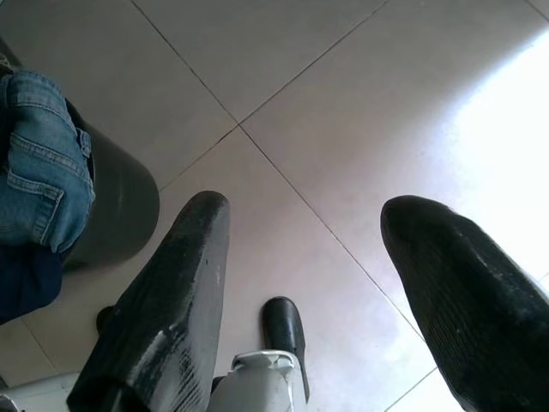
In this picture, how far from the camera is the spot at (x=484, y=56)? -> Roughly 0.66 metres
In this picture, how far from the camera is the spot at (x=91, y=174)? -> Roughly 0.40 metres
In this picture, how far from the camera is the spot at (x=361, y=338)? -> Roughly 0.62 metres
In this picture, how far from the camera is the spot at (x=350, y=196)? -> Roughly 0.65 metres
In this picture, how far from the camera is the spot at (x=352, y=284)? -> Roughly 0.63 metres
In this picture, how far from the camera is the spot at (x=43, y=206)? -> Roughly 0.35 metres
